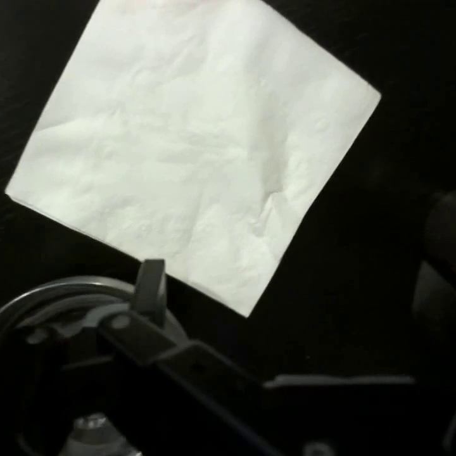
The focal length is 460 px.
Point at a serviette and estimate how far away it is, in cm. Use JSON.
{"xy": [184, 145], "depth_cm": 27.4}
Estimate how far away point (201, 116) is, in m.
0.272
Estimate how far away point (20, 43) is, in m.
0.257
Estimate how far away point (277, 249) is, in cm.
29.5
